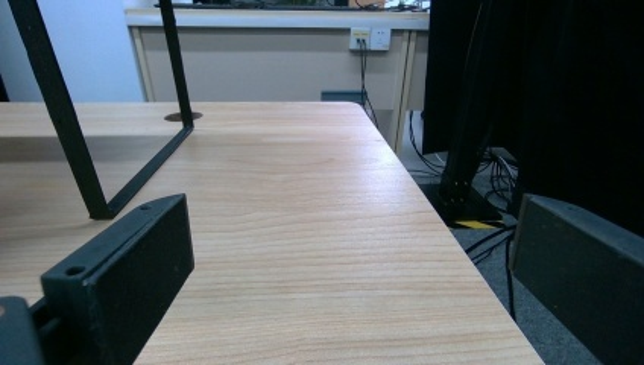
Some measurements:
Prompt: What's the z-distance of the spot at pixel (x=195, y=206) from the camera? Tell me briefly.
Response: Roughly 258 millimetres.

